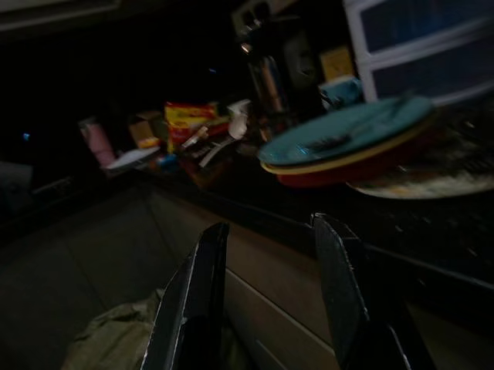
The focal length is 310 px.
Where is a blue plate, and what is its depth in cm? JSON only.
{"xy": [381, 119], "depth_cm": 39.7}
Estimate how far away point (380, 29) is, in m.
0.52
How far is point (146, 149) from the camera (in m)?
1.25
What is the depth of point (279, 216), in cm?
33.8
